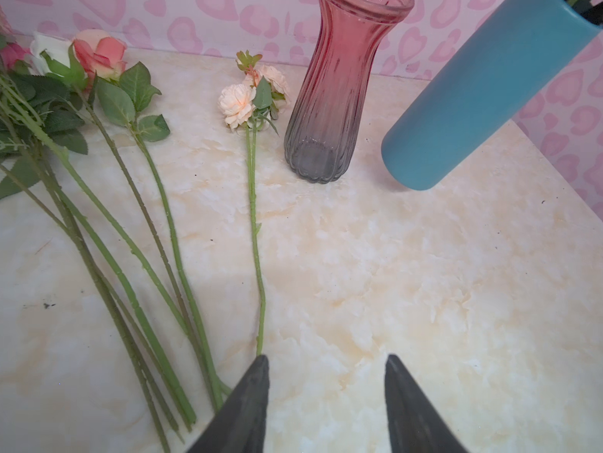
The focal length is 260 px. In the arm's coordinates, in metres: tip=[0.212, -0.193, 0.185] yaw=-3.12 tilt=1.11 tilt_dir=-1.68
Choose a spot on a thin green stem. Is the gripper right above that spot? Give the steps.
Thin green stem: at (203, 352)
Where the gripper would land: (271, 403)
Offset right in the picture ≈ -0.065 m
Offset up in the picture ≈ 0.035 m
Picture right, in the arm's axes = (cos(yaw), sin(yaw)) = (cos(-3.12), sin(-3.12)) = (-1.000, -0.022)
Picture up, in the arm's axes = (-sin(yaw), cos(yaw)) = (0.022, -1.000)
Move = offset right × picture right + offset up × picture up = -0.065 × (-1.000, -0.022) + 0.035 × (0.022, -1.000) = (0.066, -0.034) m
New position = tip + move = (0.212, -0.193) + (0.066, -0.034) = (0.278, -0.227) m
Distance to move = √(0.066² + (-0.034)²) = 0.074 m
Lined up (within 0.02 m)? 0.074 ≥ 0.02, so no
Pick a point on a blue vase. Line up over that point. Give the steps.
Blue vase: at (532, 34)
Where the gripper would land: (271, 403)
Offset right in the picture ≈ 0.155 m
Offset up in the picture ≈ 0.215 m
Picture right, in the arm's axes = (cos(yaw), sin(yaw)) = (cos(-3.12), sin(-3.12)) = (-1.000, -0.022)
Picture up, in the arm's axes = (-sin(yaw), cos(yaw)) = (0.022, -1.000)
Move = offset right × picture right + offset up × picture up = 0.155 × (-1.000, -0.022) + 0.215 × (0.022, -1.000) = (-0.150, -0.218) m
New position = tip + move = (0.212, -0.193) + (-0.150, -0.218) = (0.062, -0.411) m
Distance to move = √((-0.150)² + (-0.218)²) = 0.265 m
Lined up to begin with (within 0.02 m)? 0.265 ≥ 0.02, so no
